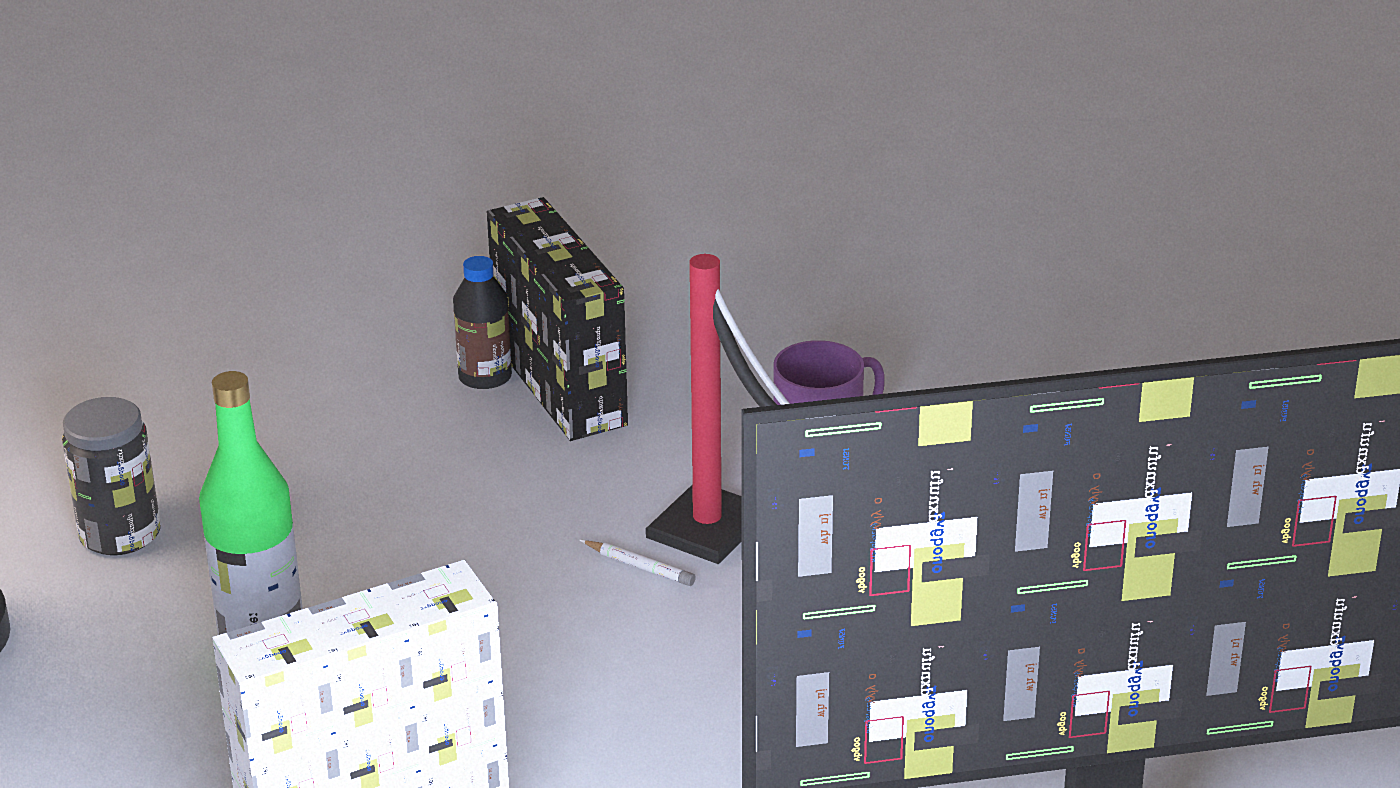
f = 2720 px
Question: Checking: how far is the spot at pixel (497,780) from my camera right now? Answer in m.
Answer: Around 2.09 m.

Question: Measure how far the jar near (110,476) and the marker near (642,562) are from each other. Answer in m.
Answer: Around 0.50 m.

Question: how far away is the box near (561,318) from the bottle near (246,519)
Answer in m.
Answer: Around 0.46 m.

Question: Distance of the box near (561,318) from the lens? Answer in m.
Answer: Around 2.64 m.

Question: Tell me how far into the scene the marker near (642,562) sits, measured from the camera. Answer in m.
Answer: Around 2.52 m.

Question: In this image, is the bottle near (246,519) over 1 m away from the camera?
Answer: Yep.

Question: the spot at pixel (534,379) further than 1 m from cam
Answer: Yep.

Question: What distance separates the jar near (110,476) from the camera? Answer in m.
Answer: Around 2.50 m.

